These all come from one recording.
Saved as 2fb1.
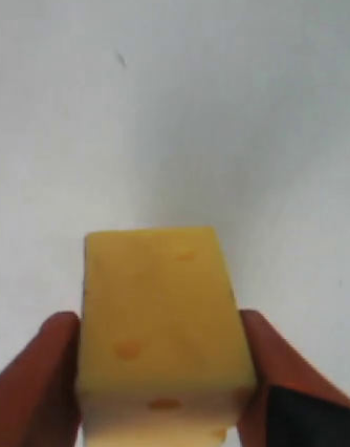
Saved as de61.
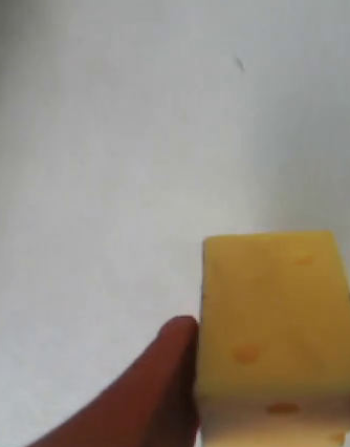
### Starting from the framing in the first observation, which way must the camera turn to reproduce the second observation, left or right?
left

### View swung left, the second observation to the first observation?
no

